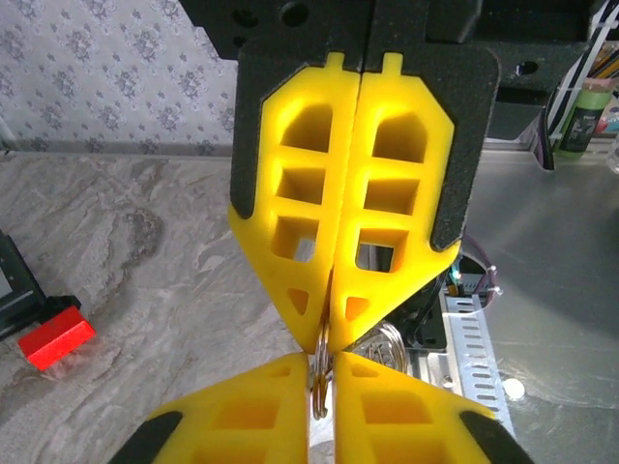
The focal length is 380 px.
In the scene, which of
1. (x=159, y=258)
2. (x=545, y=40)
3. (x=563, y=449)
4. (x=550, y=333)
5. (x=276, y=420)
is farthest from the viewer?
(x=159, y=258)

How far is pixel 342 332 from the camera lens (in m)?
0.086

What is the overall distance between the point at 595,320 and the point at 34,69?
920 mm

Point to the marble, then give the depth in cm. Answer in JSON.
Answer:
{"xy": [184, 300], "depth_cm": 45.3}

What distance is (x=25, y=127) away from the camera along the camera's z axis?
2.432 ft

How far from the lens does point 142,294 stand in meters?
0.460

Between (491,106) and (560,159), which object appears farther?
(560,159)

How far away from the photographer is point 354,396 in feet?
0.226

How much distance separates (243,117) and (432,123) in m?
0.039

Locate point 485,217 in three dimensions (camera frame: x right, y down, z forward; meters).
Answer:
(0.245, -0.021, 0.542)

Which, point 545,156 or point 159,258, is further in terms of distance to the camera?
point 545,156

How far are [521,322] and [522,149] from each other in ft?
1.197

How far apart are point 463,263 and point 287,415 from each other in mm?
466

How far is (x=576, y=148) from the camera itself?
62.5 cm

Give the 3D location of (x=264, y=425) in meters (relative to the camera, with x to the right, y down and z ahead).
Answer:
(-0.009, 0.036, 0.071)

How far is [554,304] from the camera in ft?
1.434

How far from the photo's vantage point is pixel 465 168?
7.5cm

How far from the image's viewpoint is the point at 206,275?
479 mm

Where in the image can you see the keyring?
(320,375)
